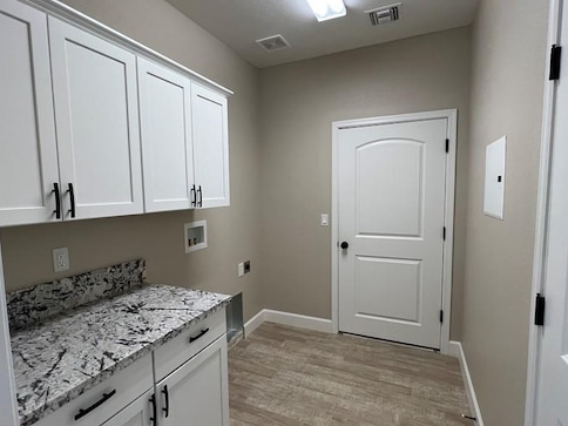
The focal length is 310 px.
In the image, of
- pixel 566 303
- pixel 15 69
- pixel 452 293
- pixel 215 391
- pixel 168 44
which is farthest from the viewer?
pixel 452 293

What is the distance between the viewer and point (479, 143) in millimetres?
2111

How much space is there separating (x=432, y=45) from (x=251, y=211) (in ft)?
7.09

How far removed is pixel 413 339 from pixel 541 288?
6.78 ft

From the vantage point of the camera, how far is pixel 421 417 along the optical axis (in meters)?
1.97

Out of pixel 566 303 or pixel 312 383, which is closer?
pixel 566 303

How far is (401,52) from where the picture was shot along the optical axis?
8.89 feet

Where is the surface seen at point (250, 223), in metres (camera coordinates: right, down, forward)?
(-0.35, 0.11, 3.17)

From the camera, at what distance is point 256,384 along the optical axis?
2299 mm

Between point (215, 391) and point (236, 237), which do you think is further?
point (236, 237)

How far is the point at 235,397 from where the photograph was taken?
84.7 inches

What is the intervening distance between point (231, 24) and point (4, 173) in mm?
1996

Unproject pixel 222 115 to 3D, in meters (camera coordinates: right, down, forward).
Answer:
(-0.43, -0.66, 2.12)

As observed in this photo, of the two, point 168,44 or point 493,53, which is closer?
point 493,53

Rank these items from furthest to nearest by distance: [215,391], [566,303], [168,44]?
1. [168,44]
2. [215,391]
3. [566,303]

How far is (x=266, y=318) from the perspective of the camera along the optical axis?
3.41 metres

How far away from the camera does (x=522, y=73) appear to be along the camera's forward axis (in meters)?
1.26

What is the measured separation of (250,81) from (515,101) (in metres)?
2.37

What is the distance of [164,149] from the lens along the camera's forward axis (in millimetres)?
1634

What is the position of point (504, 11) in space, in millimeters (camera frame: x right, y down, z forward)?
(1068, -981, 1549)

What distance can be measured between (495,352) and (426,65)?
223 centimetres

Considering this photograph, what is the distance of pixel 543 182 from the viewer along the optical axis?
1.00m

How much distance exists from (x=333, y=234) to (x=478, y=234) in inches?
49.9
